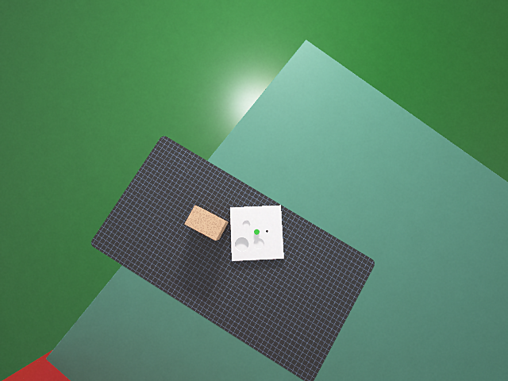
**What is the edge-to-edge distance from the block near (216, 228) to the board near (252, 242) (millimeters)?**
6

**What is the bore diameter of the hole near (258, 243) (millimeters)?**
28

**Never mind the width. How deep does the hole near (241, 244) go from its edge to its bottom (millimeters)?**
9

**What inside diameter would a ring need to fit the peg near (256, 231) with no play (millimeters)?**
14

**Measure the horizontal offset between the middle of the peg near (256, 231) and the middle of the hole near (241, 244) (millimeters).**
49

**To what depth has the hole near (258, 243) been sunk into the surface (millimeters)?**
4

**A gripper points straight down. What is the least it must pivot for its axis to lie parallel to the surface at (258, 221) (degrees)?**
90

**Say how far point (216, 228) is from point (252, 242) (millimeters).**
113

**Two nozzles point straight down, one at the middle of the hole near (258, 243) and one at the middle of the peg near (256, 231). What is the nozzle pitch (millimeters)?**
30

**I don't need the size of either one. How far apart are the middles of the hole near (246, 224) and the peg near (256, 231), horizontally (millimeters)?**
33

